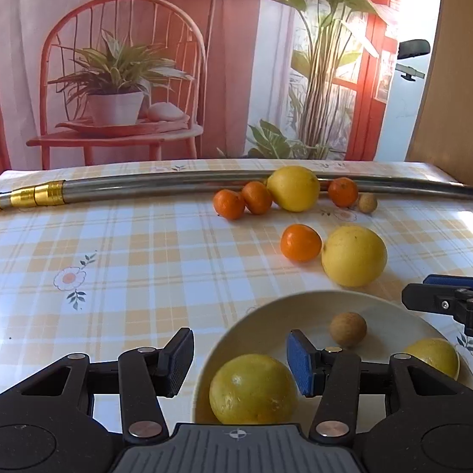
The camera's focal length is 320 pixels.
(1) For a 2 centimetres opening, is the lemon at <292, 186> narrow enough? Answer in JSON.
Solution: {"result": false}
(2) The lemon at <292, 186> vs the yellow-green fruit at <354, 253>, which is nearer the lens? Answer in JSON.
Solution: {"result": "yellow-green fruit"}
